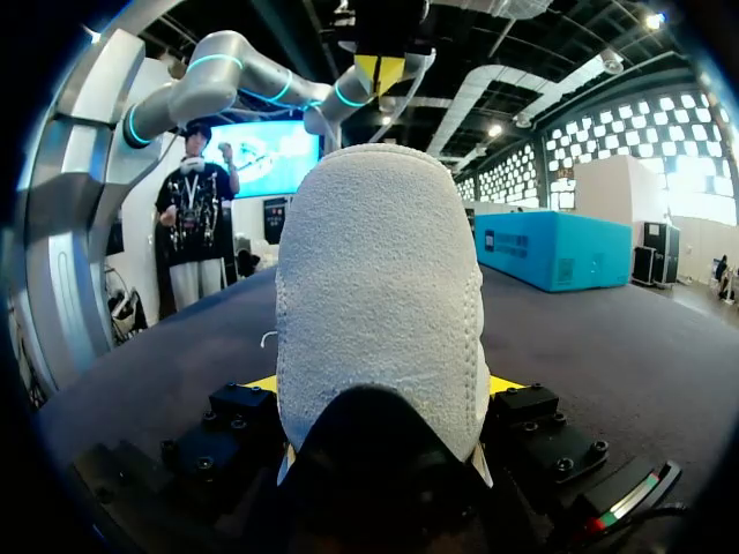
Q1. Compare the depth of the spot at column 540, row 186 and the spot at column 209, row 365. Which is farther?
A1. Of the pair the spot at column 540, row 186 and the spot at column 209, row 365, the one farther out is the spot at column 540, row 186.

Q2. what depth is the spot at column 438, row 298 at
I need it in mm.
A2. The camera depth at the spot at column 438, row 298 is 62 millimetres.

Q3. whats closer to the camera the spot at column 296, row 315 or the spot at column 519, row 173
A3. For the spot at column 296, row 315 versus the spot at column 519, row 173, closer to the camera is the spot at column 296, row 315.

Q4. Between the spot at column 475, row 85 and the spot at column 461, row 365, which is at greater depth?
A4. Seen from the camera, of the spot at column 475, row 85 and the spot at column 461, row 365 the further one is the spot at column 475, row 85.

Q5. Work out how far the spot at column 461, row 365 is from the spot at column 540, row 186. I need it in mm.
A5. The vector from the spot at column 461, row 365 to the spot at column 540, row 186 has a length of 7141 millimetres.

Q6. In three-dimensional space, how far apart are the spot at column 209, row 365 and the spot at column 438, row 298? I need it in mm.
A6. The distance of the spot at column 209, row 365 from the spot at column 438, row 298 is about 216 millimetres.

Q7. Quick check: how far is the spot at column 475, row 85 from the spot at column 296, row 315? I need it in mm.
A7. A string stretched from the spot at column 475, row 85 to the spot at column 296, row 315 would measure 5772 millimetres.

